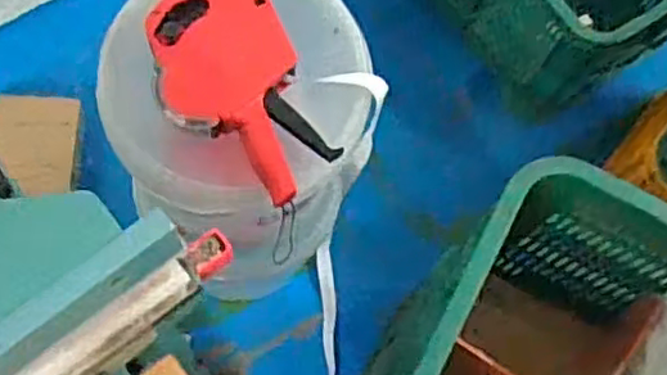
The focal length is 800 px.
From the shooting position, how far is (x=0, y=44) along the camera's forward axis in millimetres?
1242

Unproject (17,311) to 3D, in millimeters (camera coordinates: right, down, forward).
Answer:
(-175, 69, 435)

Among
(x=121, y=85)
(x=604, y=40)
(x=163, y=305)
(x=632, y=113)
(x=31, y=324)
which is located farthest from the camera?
(x=632, y=113)

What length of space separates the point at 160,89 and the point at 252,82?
8.3 cm

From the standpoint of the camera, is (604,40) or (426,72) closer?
(604,40)

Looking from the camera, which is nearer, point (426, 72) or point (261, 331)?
point (261, 331)

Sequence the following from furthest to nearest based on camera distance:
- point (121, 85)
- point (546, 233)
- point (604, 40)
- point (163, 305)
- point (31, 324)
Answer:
point (604, 40) → point (546, 233) → point (121, 85) → point (163, 305) → point (31, 324)

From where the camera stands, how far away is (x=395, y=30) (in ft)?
4.74

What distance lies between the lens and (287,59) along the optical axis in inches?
28.74

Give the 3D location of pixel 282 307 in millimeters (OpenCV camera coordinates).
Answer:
(-80, 185, 1242)

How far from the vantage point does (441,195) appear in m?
1.47

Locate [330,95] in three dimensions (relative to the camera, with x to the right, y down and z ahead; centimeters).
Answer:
(-0.3, -8.9, 78.3)

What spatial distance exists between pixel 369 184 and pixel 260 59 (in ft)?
2.55

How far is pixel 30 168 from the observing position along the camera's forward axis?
1162 millimetres

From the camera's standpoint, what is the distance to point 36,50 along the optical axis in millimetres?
1280

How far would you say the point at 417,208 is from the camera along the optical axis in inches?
58.63

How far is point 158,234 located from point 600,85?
1101 millimetres

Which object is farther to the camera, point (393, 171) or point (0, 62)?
point (393, 171)

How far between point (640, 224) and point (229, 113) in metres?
0.38

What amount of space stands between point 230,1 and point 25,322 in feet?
1.28

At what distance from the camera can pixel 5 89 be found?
49.47 inches

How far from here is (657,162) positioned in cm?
105.6

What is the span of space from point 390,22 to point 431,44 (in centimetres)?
8.4
